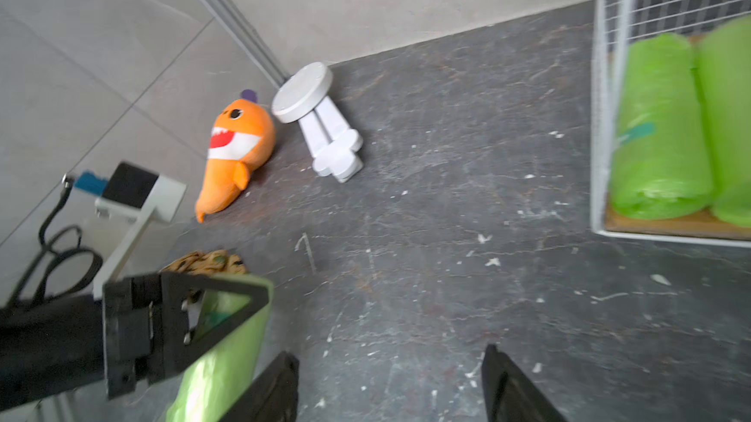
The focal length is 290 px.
Operator: Align with the light green soft plastic roll located at (661, 170): left or right?
Robot: Confirmed: right.
Operator: Compute the distance along the gripper's forward axis from the finger tips to the light green soft plastic roll located at (661, 170). Round it.
Robot: Approx. 11 cm.
Operator: The gripper must shift which way to line up with the wooden board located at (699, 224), left or right?
Robot: Right, judging by the image.
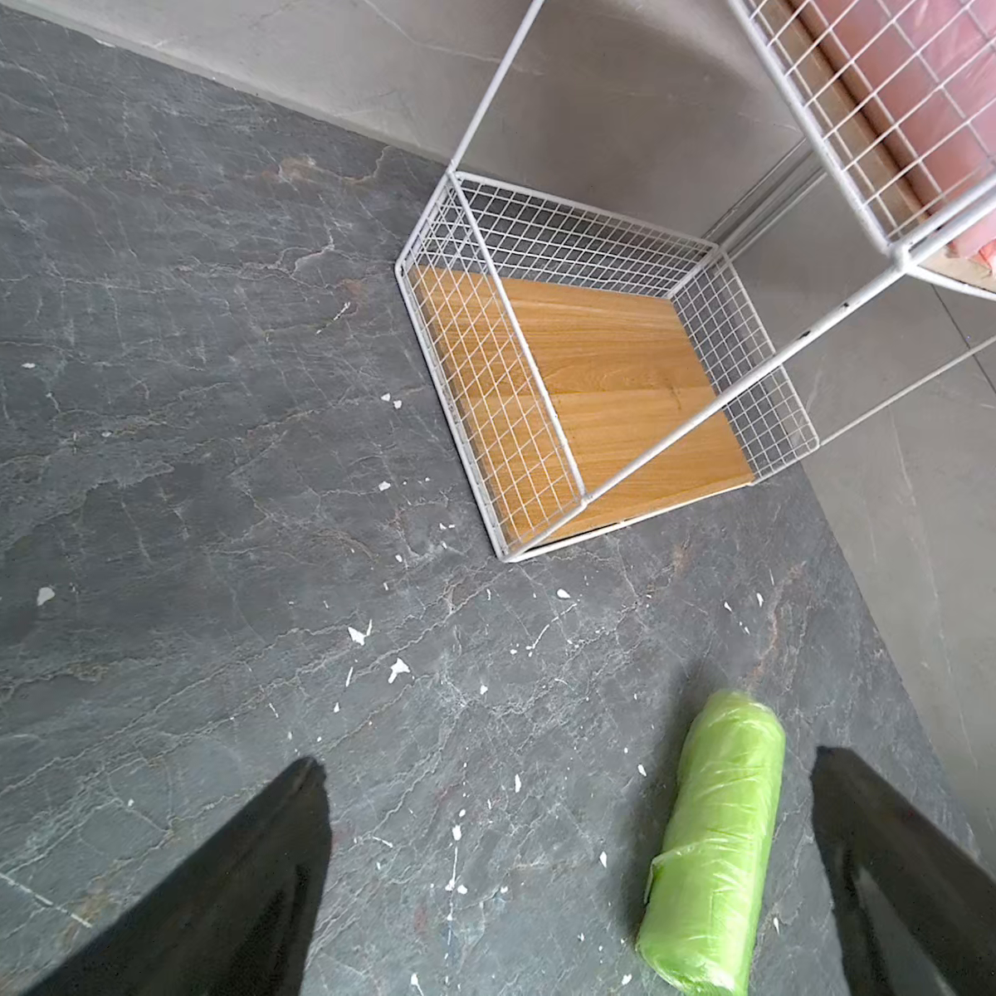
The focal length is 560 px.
Operator: Align with the green roll: left or right?
Robot: Confirmed: right.
Operator: Compute the distance along the gripper's forward axis from the finger tips to the green roll. Round it.
Robot: Approx. 10 cm.
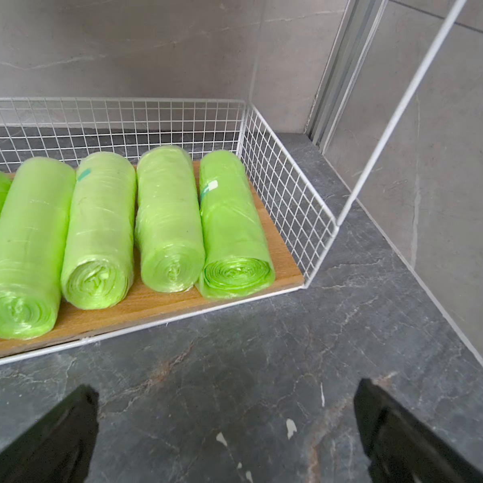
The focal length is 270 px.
Operator: Align with the wooden board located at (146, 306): left or right?
Robot: Confirmed: left.
Operator: Compute the distance along the gripper's forward axis from the finger tips to the wooden board. Round it.
Robot: Approx. 11 cm.
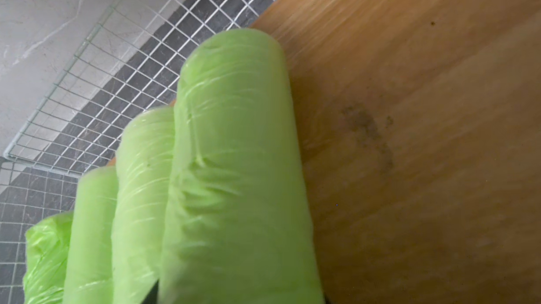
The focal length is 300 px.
Operator: Align with the wooden board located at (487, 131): left or right?
Robot: Confirmed: right.
Operator: Compute the distance along the gripper's forward axis from the finger tips to the wooden board. Round it.
Robot: Approx. 2 cm.
